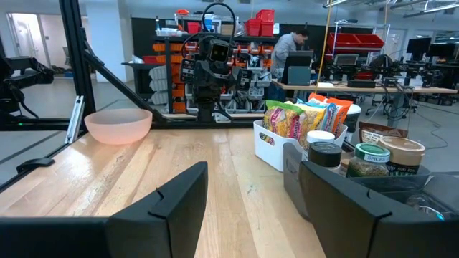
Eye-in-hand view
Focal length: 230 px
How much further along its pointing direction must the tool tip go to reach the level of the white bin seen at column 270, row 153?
36.8 centimetres or so.
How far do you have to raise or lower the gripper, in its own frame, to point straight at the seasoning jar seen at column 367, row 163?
Move the gripper 10.7 centimetres down.
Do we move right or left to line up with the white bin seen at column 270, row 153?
I'd say right.
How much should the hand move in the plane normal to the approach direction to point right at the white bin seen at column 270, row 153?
It's 7.4 centimetres right and 17.2 centimetres down.
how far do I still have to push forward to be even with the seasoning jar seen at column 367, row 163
Looks like 20.0 centimetres.
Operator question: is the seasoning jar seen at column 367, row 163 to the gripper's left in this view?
no
